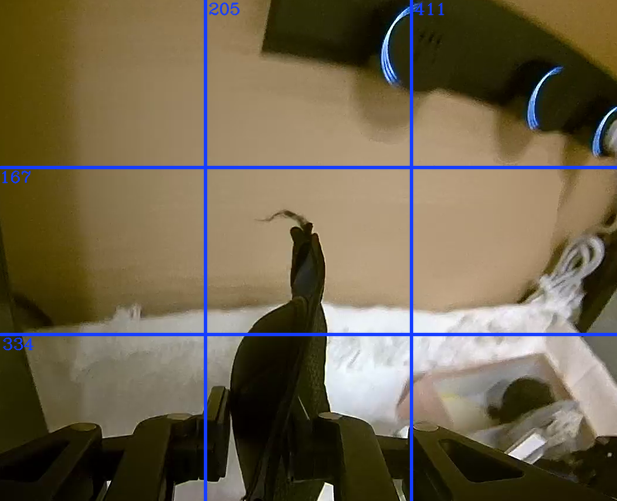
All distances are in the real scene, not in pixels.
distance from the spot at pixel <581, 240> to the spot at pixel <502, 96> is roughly 10.4 in
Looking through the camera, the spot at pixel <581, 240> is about 18.3 in away.
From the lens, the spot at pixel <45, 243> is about 9.8 in away.
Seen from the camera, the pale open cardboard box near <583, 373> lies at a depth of 18.3 in.
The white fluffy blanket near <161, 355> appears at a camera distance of 11.3 in.
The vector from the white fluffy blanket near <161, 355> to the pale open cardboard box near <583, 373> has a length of 20.2 in.
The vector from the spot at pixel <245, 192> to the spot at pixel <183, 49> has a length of 4.4 in.
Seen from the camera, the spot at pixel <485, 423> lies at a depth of 15.4 in.
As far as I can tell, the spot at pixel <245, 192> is 11.9 in from the camera.
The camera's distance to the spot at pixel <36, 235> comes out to 9.5 in.
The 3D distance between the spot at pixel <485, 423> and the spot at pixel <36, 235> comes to 17.2 in.
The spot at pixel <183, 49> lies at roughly 8.8 in from the camera.
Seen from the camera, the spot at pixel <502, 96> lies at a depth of 12.4 in.
